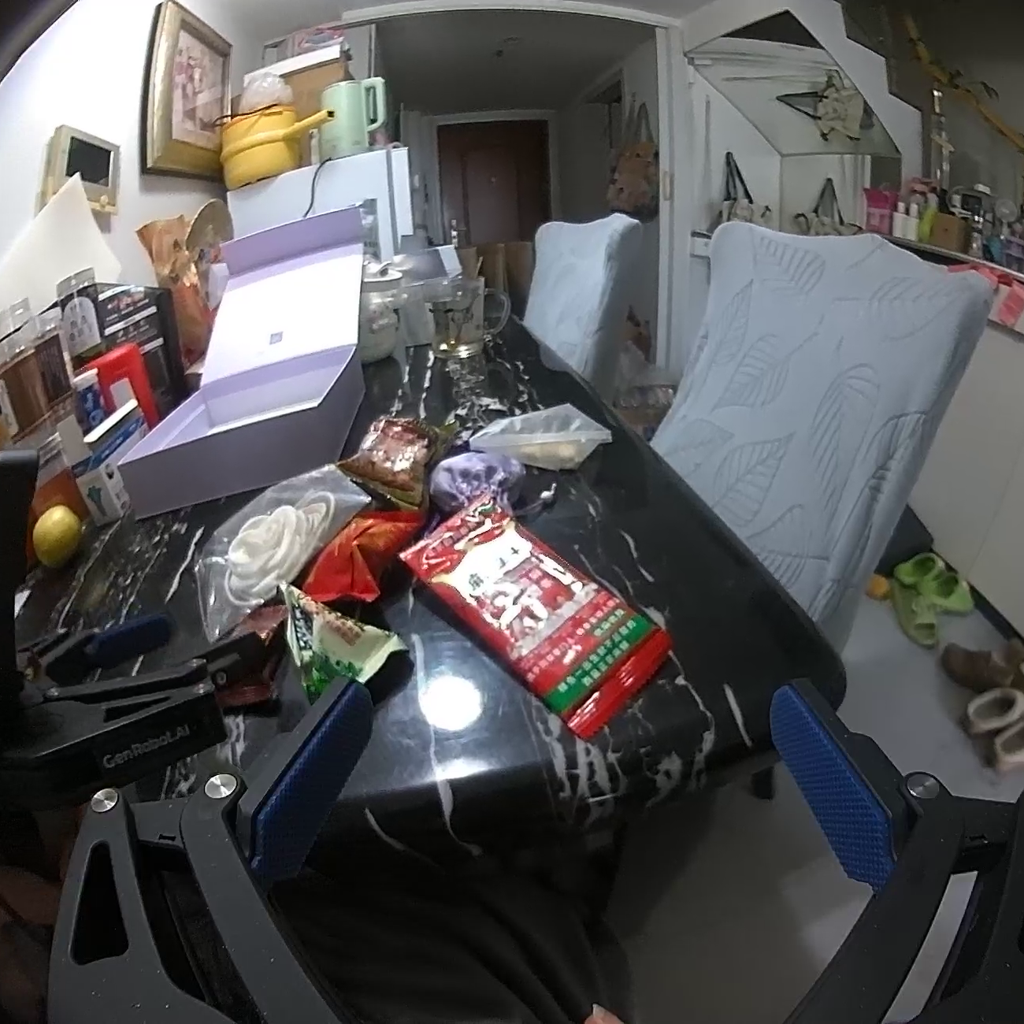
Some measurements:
Centring the box lid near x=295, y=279 horizontally in the frame: does it need to travel right or left?
=> right
Camera-relative depth: does the red sachet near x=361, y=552 move closer or farther to get to the box lid?
=> farther
Is the red snack packet near x=571, y=638 too wide for the fingers, given they open to 10 centimeters?
=> no
Getting the red snack packet near x=571, y=638 to the box lid means moving it which way on screen, right or left?
=> left
